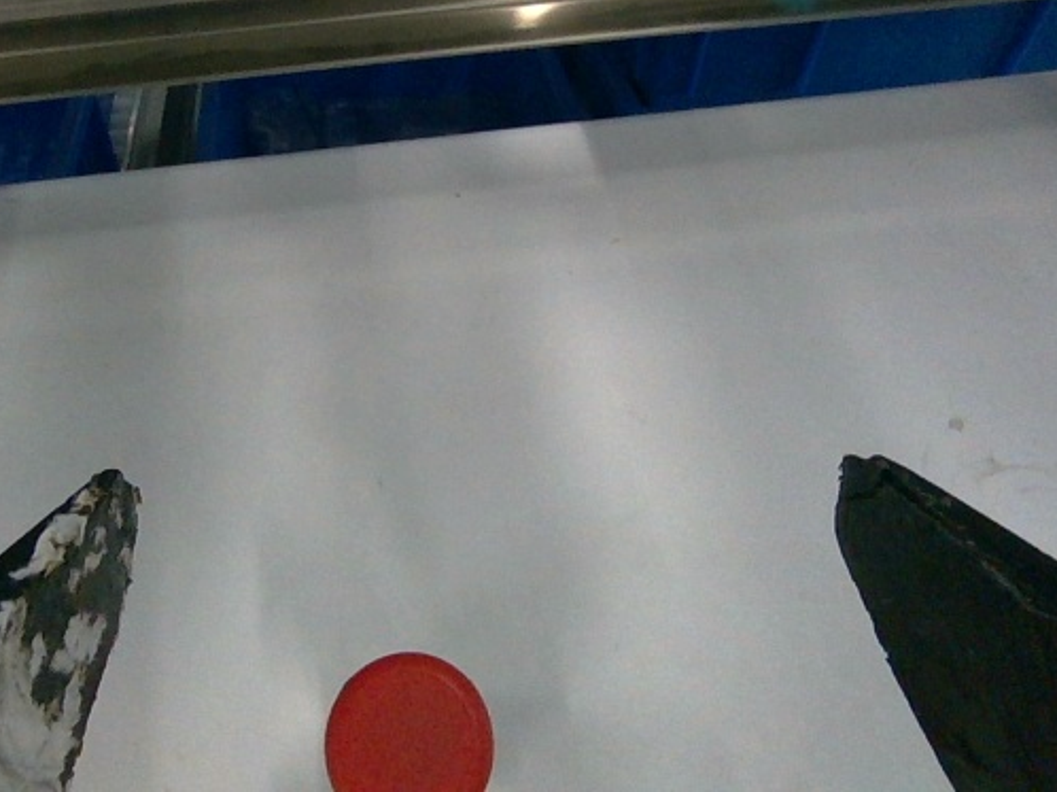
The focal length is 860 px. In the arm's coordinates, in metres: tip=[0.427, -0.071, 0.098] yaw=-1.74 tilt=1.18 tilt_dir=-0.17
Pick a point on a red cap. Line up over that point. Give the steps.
Red cap: pixel (410, 731)
Where the gripper would land: (471, 706)
Error right in the image ≈ -0.013 m
Error up in the image ≈ -0.005 m
Image right, in the arm's axes = (cos(yaw), sin(yaw)) = (cos(-1.74), sin(-1.74)) = (-0.168, -0.986)
Image up, in the arm's axes = (-sin(yaw), cos(yaw)) = (0.986, -0.168)
Move = error right · image right + error up · image up = -0.013 · (-0.168, -0.986) + (-0.005) · (0.986, -0.168) = (-0.003, 0.014) m
Goal = tip + move = (0.427, -0.071) + (-0.003, 0.014) = (0.424, -0.057) m
Distance to move = √((-0.003)² + 0.014²) = 0.014 m
Lined up before the move (within 0.02 m)? 0.014 < 0.02, so yes
